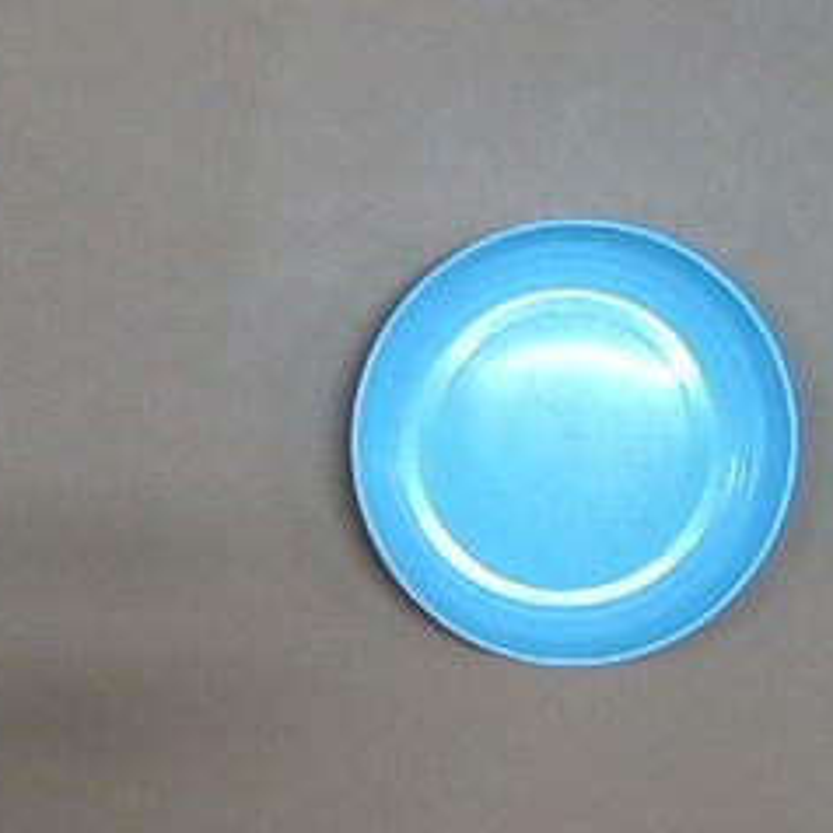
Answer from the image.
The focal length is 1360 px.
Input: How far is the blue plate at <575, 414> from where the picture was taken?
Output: Around 61.5 centimeters.
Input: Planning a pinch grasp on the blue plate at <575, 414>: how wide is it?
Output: Around 19.5 centimeters.
